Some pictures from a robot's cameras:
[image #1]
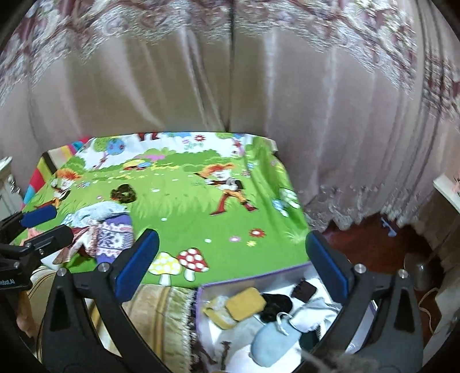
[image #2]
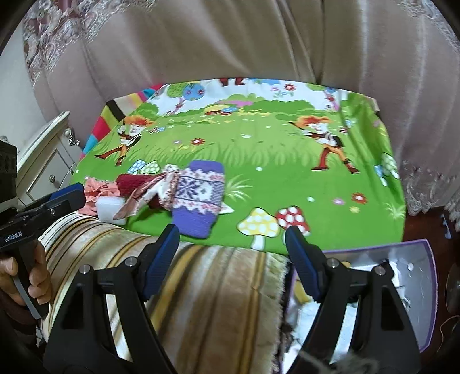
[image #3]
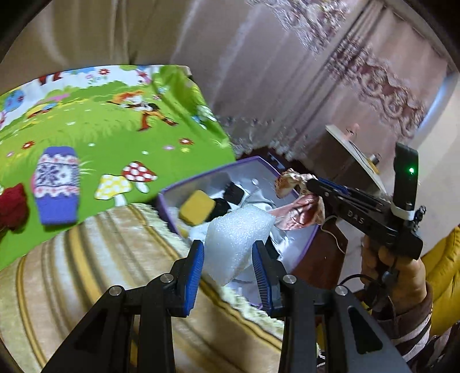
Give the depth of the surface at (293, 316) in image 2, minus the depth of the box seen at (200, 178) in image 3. -173 mm
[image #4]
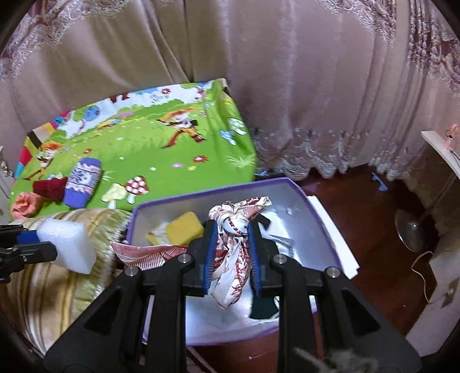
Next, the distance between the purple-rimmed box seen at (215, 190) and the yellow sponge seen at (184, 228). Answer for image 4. around 92 mm
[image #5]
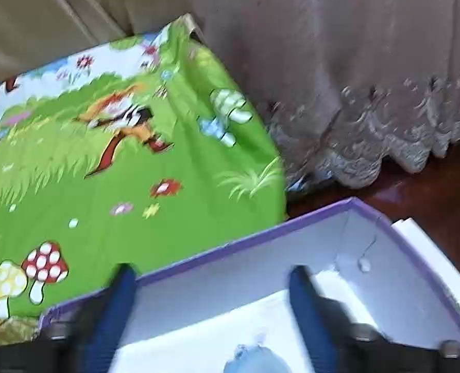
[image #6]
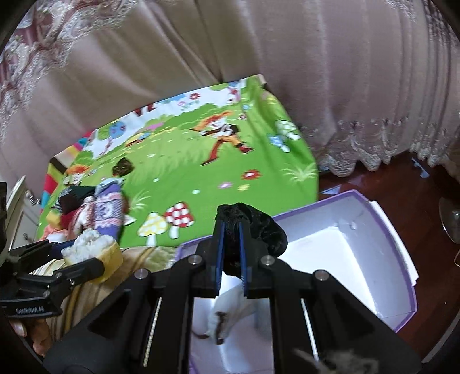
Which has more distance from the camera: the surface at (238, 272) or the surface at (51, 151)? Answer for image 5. the surface at (51, 151)
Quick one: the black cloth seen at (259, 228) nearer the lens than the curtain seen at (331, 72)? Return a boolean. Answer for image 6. true
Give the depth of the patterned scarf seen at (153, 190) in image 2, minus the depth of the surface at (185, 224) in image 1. -112 mm
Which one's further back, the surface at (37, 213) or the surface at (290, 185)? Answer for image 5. the surface at (290, 185)
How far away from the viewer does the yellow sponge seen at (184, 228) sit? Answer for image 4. around 311 mm
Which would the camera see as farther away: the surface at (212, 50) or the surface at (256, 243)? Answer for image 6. the surface at (212, 50)
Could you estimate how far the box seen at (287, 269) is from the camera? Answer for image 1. around 292 mm
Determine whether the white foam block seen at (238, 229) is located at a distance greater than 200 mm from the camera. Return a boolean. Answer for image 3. false
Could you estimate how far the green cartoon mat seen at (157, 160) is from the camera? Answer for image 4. around 390 mm
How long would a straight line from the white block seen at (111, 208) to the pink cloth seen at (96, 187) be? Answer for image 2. around 83 mm
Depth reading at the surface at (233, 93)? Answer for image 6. around 631 mm
